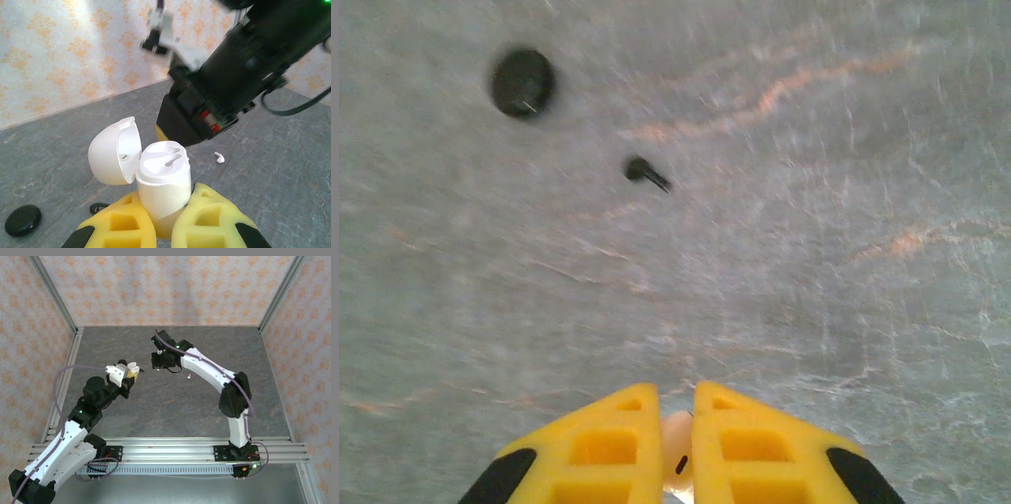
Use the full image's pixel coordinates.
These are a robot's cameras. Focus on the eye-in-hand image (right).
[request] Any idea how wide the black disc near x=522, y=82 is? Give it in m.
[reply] 0.046 m
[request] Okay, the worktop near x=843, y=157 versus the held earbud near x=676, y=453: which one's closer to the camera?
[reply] the held earbud
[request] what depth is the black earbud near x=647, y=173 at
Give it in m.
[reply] 0.260 m
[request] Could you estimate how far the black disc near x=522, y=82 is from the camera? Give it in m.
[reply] 0.279 m
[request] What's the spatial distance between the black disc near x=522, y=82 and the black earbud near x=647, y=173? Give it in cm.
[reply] 11.1 cm
